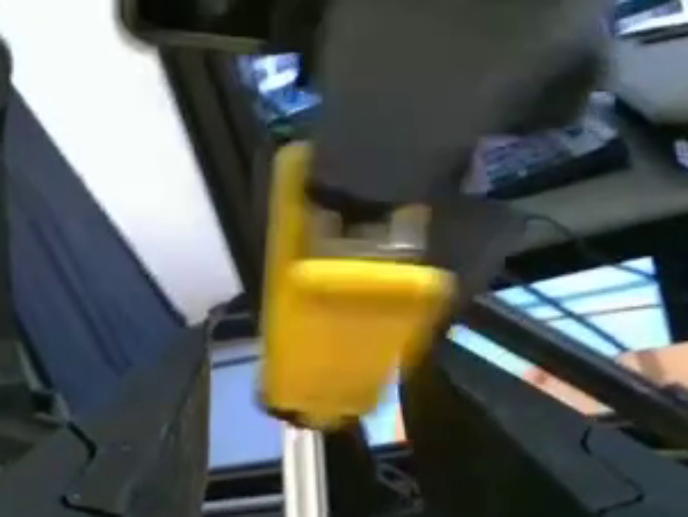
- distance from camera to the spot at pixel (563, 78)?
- I'd estimate 114 mm.
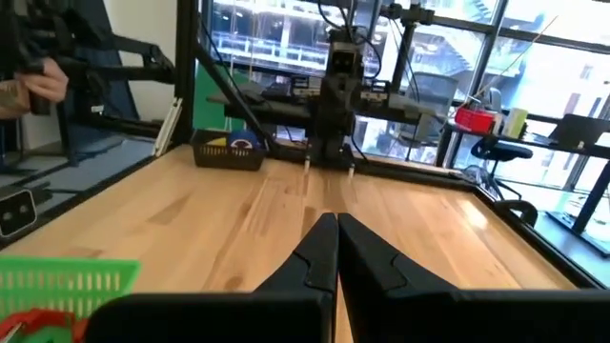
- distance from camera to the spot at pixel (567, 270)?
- I'd estimate 468 mm.
